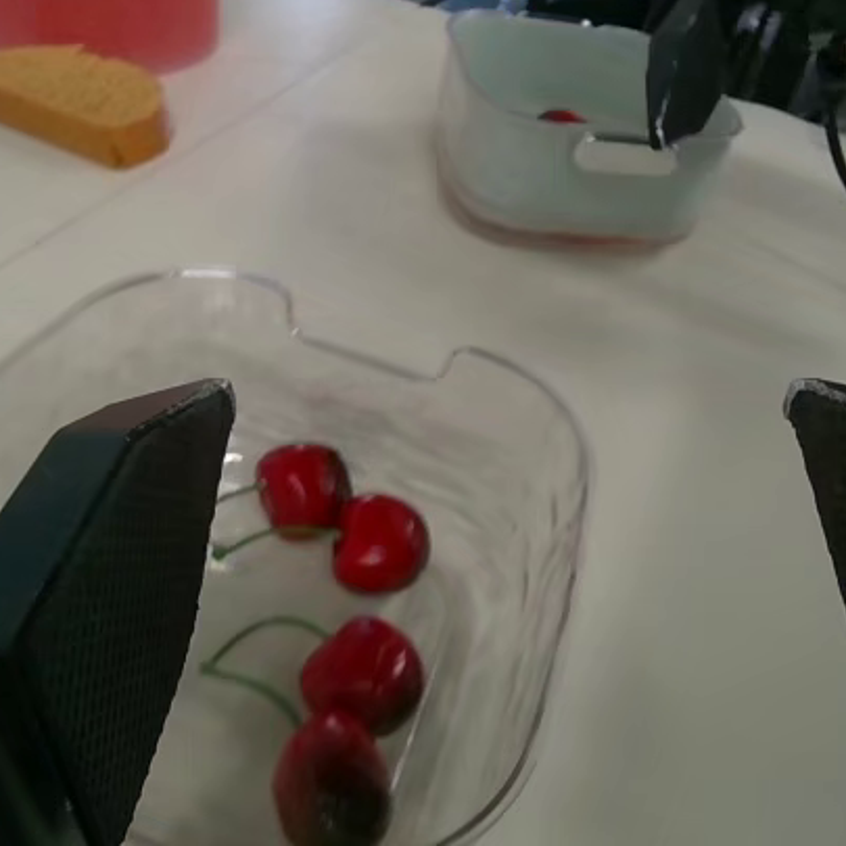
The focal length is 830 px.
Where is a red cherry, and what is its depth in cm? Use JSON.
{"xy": [333, 782], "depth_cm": 18.8}
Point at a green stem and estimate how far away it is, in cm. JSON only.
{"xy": [272, 694], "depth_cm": 22.5}
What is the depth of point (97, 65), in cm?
46.4
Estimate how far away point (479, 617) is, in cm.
25.7
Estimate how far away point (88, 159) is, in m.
0.430
